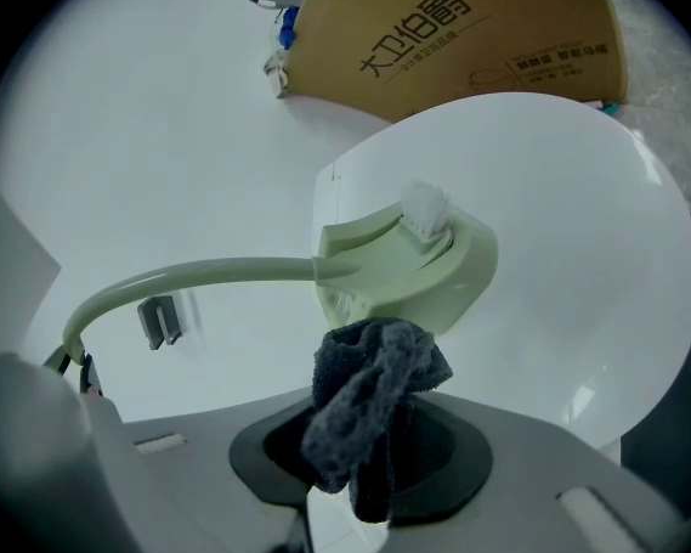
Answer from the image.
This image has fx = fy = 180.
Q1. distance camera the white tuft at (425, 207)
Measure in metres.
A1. ~0.109 metres

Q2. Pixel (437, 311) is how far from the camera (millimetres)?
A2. ~130 millimetres

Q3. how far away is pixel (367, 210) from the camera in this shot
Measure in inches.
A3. ~11.7 inches

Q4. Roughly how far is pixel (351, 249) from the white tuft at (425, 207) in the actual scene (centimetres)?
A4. ~6.6 centimetres

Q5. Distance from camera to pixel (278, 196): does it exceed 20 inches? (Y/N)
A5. Y

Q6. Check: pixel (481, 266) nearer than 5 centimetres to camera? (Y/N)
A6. N

